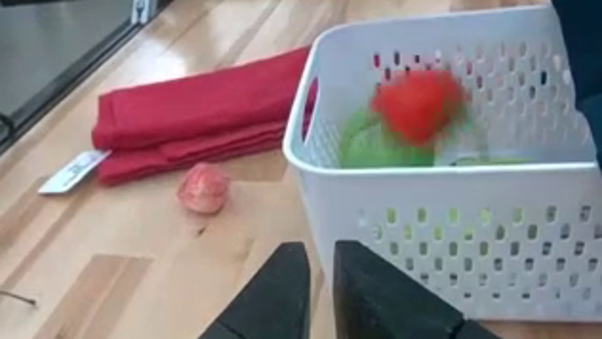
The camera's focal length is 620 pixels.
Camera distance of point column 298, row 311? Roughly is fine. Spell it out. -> Seventy-seven millimetres.
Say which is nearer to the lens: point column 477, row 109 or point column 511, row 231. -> Point column 511, row 231.
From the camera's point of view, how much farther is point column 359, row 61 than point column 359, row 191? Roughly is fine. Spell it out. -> One hundred sixteen millimetres.
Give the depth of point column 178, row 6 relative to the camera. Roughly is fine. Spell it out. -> Seven hundred twelve millimetres.
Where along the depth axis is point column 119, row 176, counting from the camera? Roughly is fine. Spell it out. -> Three hundred ninety-nine millimetres.
